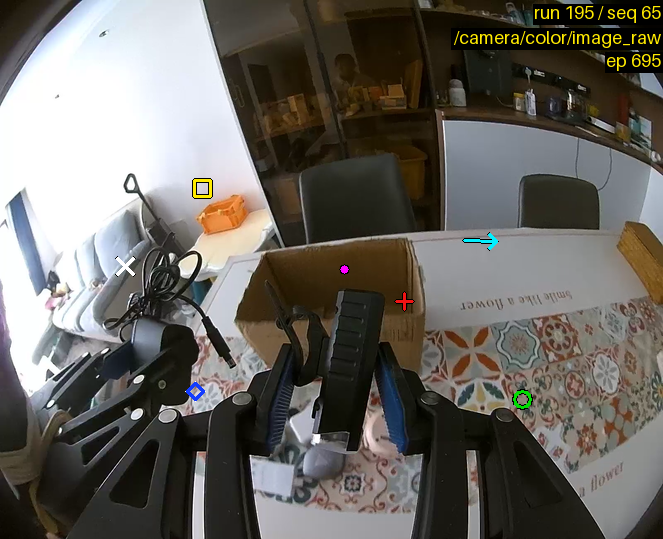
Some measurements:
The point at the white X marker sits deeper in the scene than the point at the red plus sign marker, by 94.0 centimetres.
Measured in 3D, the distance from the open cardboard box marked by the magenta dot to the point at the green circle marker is 34.9 centimetres.
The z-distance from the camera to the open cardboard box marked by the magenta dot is 40.1 centimetres.
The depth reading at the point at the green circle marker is 27.5 centimetres.
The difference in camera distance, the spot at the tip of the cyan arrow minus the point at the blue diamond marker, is 12.5 centimetres.
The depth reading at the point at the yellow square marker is 150.9 centimetres.
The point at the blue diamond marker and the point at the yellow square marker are 155.2 centimetres apart.
